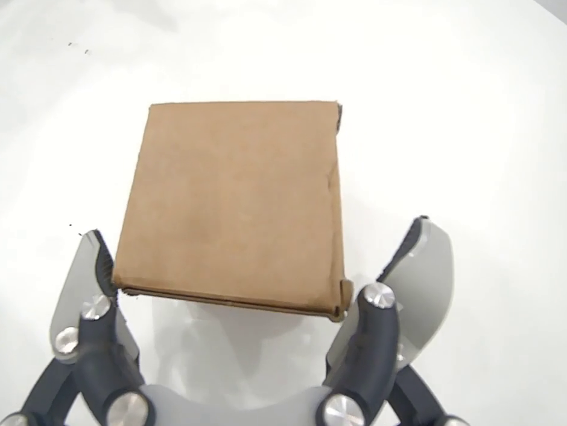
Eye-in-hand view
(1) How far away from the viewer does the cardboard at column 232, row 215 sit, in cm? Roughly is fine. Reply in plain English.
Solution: The cardboard at column 232, row 215 is at a depth of 10 centimetres.
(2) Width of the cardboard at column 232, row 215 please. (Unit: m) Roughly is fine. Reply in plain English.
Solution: From the image, the width of the cardboard at column 232, row 215 is estimated at 0.08 metres.
